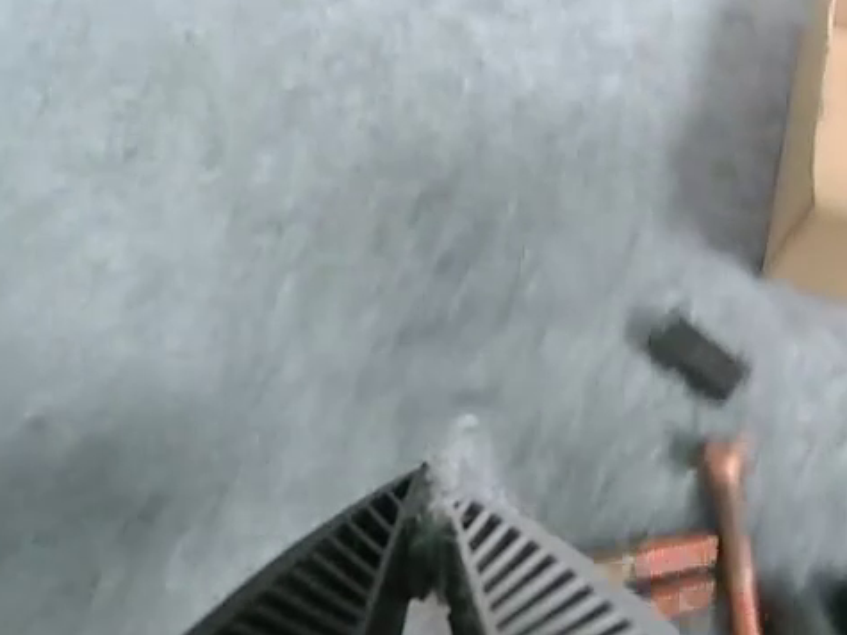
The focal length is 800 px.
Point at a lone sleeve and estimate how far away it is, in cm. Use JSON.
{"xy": [694, 354], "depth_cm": 26.7}
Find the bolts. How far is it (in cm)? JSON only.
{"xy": [676, 557], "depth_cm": 24.1}
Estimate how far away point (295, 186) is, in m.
0.306
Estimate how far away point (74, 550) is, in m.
0.249
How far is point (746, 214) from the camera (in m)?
0.302
